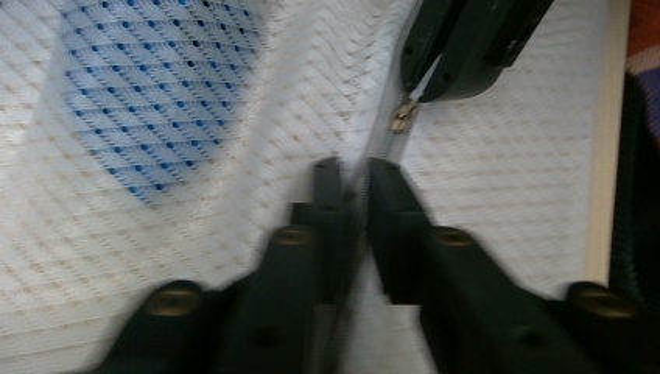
[INFO] zipper position in the image: <382, 133>
[INFO] direct distance point <564, 172>–point <511, 35>: 7.2 centimeters
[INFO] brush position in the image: not in view
